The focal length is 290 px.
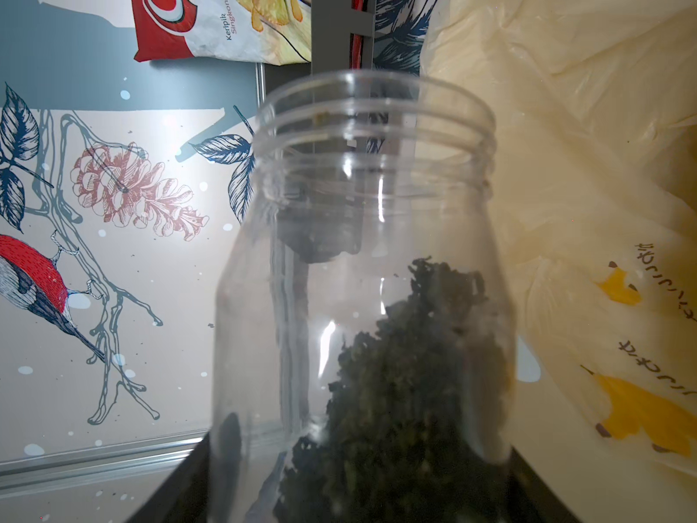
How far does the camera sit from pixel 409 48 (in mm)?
403

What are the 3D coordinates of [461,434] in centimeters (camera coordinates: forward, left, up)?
(8.3, -3.1, -4.5)

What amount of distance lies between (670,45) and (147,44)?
1.491 feet

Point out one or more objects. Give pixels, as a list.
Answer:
- clear jar (359, 227)

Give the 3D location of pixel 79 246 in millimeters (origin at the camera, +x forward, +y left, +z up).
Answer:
(407, 382, 20)

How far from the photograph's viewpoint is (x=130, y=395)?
1.654 feet

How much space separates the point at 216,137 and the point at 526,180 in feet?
1.219

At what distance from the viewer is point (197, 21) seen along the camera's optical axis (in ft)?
0.931

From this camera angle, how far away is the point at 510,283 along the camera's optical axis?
0.218m

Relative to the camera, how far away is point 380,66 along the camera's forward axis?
40.4 cm

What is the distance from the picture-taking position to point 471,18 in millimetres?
176

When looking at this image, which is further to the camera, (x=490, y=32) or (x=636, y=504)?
(x=490, y=32)

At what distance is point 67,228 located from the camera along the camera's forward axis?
15.58 inches

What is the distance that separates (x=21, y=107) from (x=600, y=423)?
1.982ft

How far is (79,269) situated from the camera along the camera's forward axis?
1.371 ft

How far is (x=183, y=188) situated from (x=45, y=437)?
0.480m

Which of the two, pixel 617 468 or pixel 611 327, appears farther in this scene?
pixel 611 327

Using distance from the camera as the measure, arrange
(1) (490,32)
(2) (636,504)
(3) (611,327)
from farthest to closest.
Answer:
(3) (611,327)
(1) (490,32)
(2) (636,504)
